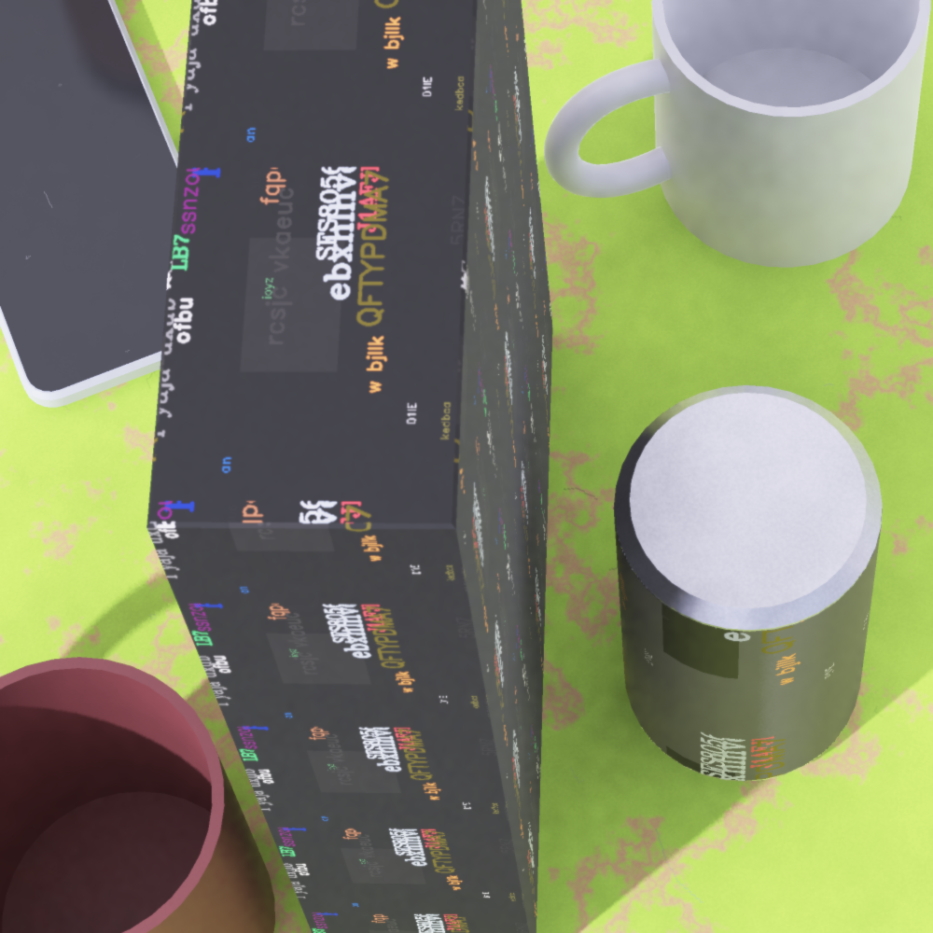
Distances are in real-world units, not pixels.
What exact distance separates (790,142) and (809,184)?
0.082 ft

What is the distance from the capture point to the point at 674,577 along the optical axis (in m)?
0.759

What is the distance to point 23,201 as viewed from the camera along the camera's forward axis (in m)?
0.947

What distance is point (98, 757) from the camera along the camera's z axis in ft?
2.765

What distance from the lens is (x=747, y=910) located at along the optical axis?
849 mm

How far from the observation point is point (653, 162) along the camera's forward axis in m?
0.918

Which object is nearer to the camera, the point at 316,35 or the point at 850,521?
the point at 316,35

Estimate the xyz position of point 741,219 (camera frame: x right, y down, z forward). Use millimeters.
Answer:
(80, -72, 909)

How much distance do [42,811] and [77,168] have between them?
0.208 m

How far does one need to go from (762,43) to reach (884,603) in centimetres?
18.4

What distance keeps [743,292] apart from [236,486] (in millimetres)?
374

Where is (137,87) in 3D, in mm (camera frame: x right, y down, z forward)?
(-101, -117, 962)

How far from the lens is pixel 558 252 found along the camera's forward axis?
93.7 centimetres

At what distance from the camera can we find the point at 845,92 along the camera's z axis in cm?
94.8

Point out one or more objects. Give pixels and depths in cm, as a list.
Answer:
- can [745,579]: 75.7 cm

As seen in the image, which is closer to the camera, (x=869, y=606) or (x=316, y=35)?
(x=316, y=35)

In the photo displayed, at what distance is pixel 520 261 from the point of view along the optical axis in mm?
765

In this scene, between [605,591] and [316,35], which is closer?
[316,35]
